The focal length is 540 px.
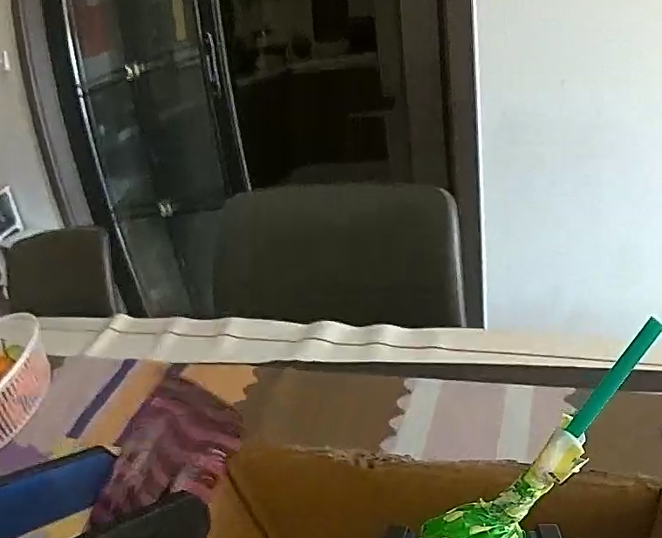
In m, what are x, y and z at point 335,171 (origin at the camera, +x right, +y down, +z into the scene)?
(0.009, -0.628, 3.438)

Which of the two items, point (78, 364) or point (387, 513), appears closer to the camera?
point (387, 513)

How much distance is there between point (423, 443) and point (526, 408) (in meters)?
0.101

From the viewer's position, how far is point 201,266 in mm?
1959

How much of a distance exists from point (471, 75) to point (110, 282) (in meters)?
0.850

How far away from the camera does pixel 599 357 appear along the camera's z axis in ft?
1.593

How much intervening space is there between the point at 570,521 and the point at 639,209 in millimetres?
1130

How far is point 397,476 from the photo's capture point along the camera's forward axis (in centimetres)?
23.1

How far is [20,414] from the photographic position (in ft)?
1.946

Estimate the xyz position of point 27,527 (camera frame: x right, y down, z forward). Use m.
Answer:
(-0.099, 0.068, 0.133)

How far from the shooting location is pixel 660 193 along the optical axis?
42.51 inches

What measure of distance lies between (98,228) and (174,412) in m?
0.778

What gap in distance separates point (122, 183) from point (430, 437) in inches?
70.44

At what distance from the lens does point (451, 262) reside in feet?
2.189

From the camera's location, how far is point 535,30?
1037 mm

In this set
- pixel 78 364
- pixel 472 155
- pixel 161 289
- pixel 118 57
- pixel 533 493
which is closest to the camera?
pixel 533 493

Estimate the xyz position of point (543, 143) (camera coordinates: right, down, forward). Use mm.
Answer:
(464, -305, 1147)

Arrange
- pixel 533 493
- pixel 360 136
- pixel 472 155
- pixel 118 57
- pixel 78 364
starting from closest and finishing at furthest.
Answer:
1. pixel 533 493
2. pixel 78 364
3. pixel 472 155
4. pixel 118 57
5. pixel 360 136

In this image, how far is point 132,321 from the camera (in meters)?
0.765

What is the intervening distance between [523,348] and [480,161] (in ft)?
2.613

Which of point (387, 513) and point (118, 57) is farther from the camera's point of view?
point (118, 57)

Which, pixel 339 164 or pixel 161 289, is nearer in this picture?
pixel 161 289

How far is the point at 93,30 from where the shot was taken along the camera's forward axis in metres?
1.632
